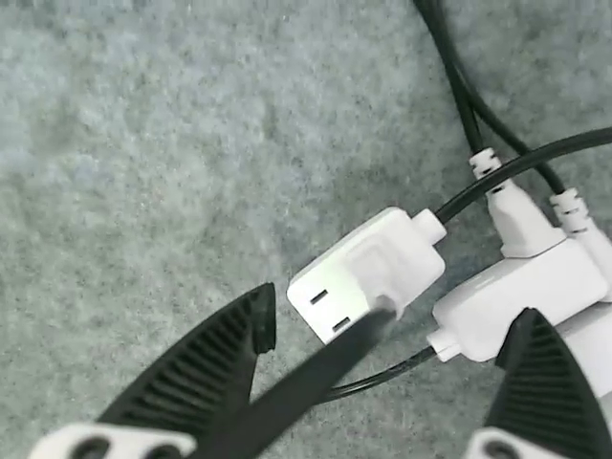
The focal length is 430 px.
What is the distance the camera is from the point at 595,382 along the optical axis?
0.138 metres

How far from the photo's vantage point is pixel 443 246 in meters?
0.164

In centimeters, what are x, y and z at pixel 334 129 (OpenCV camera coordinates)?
(0.7, -3.7, 15.9)

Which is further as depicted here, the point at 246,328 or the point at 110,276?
the point at 110,276

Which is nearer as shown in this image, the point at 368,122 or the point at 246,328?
the point at 246,328

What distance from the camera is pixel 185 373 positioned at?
9.1 centimetres

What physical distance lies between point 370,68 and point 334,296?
3.27 inches

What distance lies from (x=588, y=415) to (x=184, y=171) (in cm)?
14.1

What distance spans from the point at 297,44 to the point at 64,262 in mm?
120

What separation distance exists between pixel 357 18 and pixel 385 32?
1.2 cm

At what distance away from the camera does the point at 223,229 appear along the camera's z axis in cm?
16.4

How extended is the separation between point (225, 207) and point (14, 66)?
0.093 m

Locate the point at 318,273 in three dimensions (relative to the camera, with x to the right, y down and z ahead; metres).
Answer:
(0.001, 0.015, 0.146)

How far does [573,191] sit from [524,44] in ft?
0.181

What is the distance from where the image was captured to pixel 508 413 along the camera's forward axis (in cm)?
8.5

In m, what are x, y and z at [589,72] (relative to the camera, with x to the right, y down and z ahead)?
(0.099, -0.057, 0.155)

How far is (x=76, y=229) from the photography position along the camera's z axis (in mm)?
164

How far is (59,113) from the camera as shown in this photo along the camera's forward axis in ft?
0.525

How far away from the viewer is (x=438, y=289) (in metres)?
0.166

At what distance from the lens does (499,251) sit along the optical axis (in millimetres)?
164
